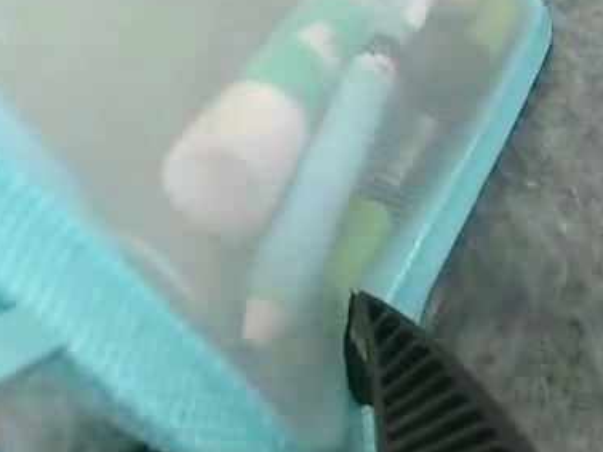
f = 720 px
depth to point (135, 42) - 0.17 m.
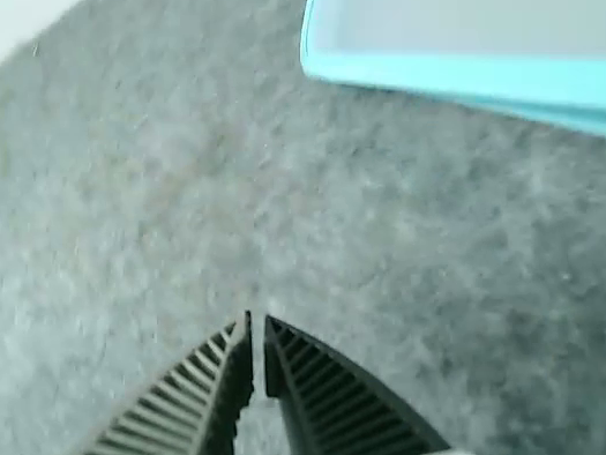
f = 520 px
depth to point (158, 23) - 0.30 m.
